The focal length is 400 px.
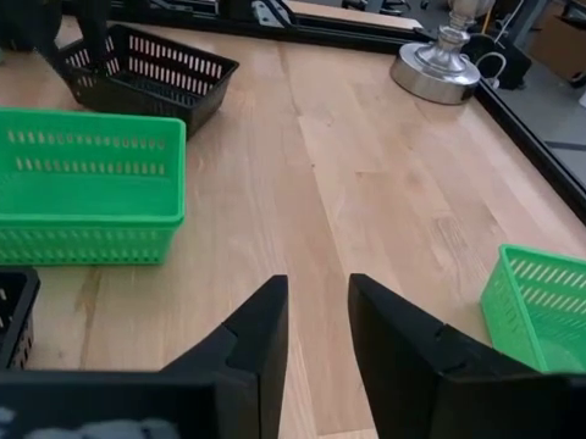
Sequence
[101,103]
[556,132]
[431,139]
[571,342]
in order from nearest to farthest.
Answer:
[571,342], [101,103], [431,139], [556,132]

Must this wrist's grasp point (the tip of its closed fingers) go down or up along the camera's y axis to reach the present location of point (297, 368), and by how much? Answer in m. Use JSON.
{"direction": "down", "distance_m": 0.078}

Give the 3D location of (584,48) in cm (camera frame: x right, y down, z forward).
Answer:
(211.9, -125.1, 293.6)

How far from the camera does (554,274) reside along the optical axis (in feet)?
1.007

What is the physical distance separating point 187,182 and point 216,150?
5.6cm

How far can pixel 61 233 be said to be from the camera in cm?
23.1

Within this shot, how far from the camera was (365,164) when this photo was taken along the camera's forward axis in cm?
43.0

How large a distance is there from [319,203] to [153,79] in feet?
0.800

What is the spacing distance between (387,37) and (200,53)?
382 millimetres

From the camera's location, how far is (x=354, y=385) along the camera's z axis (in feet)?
0.843

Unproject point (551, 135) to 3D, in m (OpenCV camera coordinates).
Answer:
(1.540, -0.500, 2.399)

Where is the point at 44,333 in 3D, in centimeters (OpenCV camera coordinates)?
(-15.4, 7.1, 23.8)

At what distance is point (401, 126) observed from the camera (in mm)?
500

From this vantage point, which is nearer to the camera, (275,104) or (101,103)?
(101,103)

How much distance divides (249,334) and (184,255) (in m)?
0.244

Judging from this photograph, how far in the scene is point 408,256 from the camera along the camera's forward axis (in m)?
0.348

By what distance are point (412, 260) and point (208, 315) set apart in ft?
0.592

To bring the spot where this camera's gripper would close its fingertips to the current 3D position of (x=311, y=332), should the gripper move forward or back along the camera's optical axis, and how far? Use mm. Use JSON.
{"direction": "forward", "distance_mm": 168}

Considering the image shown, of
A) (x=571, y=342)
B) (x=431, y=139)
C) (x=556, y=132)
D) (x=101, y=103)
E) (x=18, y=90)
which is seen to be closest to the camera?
(x=571, y=342)

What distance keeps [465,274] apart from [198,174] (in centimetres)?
25.4

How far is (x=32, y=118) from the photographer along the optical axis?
0.282 m

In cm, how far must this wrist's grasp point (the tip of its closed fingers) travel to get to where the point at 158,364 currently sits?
17.4

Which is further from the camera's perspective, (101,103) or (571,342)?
(101,103)

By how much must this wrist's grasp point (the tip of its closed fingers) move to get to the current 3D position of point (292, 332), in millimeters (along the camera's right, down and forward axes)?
(-7, 59, 165)

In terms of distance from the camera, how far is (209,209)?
1.108 ft

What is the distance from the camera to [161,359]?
243 mm

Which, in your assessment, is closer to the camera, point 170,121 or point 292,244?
point 170,121
